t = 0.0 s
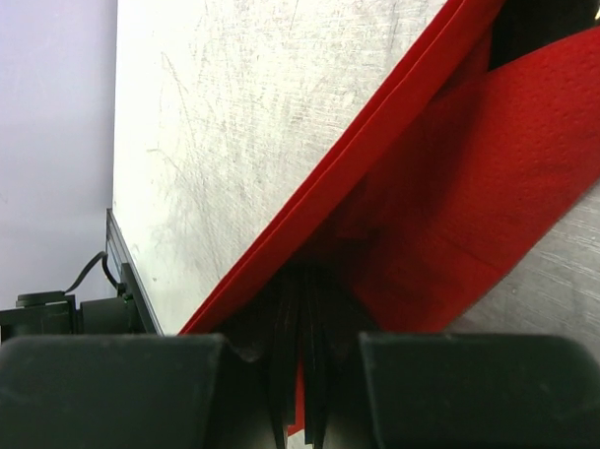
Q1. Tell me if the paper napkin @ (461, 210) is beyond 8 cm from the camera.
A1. Yes.

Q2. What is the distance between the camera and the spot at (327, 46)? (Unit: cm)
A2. 15

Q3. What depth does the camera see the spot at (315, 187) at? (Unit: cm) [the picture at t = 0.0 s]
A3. 10

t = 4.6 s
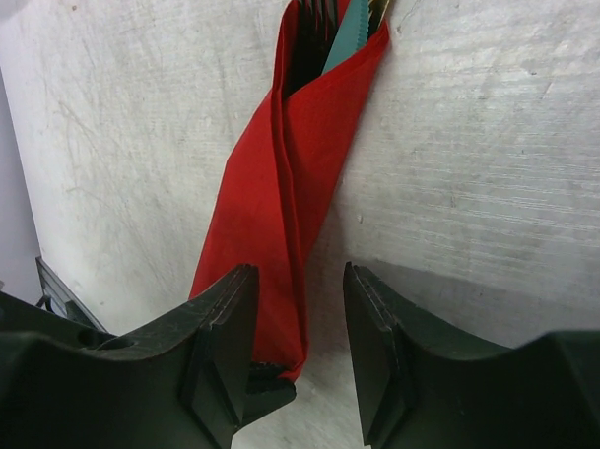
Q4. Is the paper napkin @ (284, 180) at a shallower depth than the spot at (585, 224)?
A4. No.

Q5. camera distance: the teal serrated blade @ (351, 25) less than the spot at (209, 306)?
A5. No.

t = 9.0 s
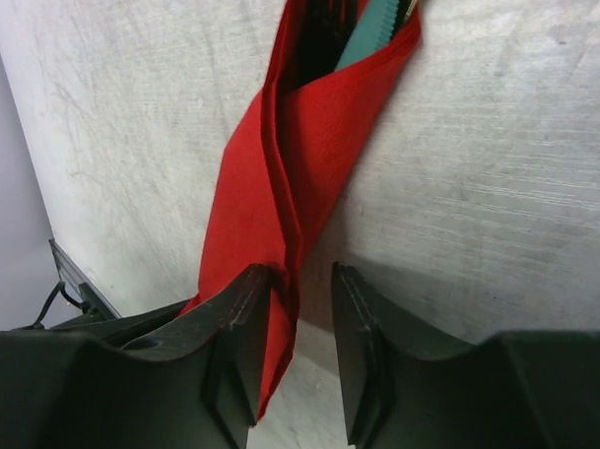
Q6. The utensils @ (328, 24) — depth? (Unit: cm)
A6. 12

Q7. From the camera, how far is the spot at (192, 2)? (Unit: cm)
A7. 18

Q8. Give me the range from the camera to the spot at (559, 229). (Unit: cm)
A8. 9

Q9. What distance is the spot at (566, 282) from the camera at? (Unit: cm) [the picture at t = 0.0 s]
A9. 9

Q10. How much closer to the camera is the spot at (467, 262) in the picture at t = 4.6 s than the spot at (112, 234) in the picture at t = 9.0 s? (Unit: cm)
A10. 27

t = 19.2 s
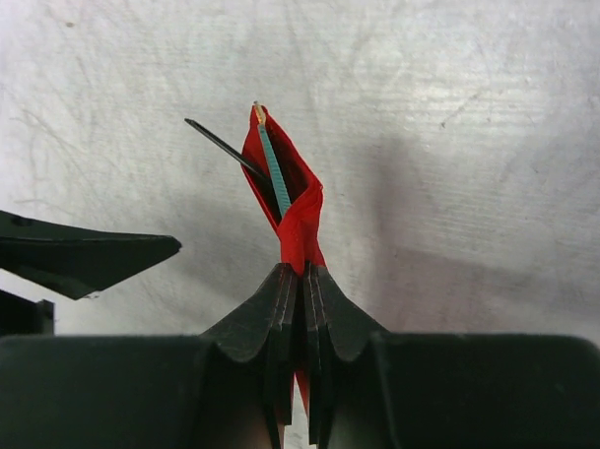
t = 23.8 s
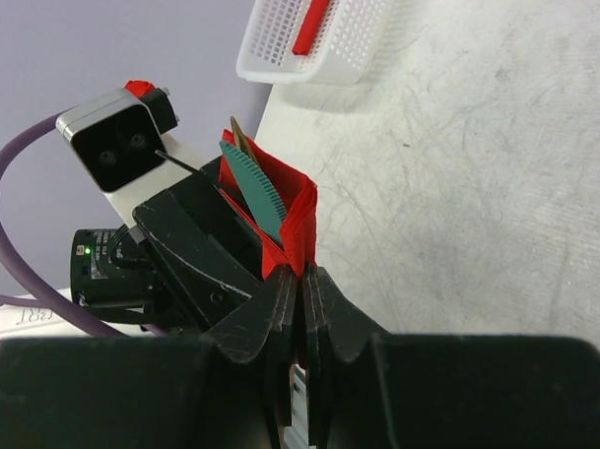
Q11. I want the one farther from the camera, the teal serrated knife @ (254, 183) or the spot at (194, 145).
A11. spot at (194, 145)

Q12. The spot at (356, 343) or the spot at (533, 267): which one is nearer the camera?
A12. spot at (356, 343)

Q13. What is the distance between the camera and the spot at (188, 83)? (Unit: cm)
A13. 73

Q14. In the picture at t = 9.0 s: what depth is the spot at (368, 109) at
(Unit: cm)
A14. 12

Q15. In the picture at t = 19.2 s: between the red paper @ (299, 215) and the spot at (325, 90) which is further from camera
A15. spot at (325, 90)

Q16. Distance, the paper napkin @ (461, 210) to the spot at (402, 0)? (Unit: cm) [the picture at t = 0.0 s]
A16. 7

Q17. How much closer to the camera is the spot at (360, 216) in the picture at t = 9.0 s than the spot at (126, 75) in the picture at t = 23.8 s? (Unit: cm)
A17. 52

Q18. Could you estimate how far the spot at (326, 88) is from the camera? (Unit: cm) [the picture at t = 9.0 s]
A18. 12

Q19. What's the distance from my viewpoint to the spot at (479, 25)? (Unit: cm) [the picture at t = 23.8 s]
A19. 44

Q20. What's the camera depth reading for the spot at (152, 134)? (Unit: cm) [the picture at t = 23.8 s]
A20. 21

